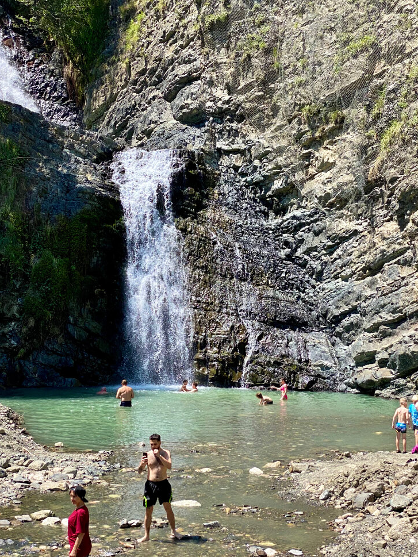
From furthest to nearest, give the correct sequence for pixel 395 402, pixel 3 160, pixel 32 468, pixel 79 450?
pixel 3 160
pixel 395 402
pixel 79 450
pixel 32 468

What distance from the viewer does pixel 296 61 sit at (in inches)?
1197

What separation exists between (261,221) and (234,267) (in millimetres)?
3561

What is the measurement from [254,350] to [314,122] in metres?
11.9

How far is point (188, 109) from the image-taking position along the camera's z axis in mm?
33632

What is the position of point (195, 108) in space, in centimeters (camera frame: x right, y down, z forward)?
(-79, -971, 3344)

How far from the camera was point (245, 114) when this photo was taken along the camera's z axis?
3205 cm

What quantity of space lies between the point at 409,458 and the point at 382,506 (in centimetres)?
251

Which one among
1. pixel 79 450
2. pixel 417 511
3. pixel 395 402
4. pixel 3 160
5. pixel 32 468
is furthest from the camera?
pixel 3 160

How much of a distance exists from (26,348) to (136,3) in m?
27.8

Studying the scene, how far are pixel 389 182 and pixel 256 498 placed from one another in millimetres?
18668

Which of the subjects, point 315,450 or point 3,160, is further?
point 3,160

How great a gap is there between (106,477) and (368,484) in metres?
4.36

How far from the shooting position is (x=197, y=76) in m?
34.4

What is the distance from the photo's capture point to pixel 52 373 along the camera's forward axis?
81.5 feet

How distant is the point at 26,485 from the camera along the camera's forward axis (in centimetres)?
915

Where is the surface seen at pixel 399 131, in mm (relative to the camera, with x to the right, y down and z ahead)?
(7978, -6164, 24535)

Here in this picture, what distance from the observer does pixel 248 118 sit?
3198cm

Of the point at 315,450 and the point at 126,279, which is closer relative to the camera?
the point at 315,450

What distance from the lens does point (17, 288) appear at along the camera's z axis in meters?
25.3

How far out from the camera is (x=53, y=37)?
4331cm

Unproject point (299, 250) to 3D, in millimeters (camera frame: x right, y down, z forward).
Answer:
(4397, -1359, 28182)

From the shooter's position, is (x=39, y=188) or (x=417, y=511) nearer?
(x=417, y=511)
